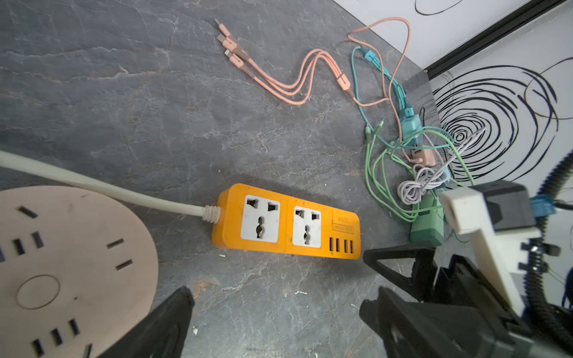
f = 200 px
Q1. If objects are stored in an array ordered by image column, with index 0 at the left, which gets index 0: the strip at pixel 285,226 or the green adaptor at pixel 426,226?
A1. The strip.

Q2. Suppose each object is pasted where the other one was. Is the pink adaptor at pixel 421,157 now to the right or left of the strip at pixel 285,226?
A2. Left.

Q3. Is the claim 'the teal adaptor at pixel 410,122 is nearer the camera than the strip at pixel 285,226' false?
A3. Yes.

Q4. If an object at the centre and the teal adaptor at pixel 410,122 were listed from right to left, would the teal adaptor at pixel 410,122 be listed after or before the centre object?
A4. Before.

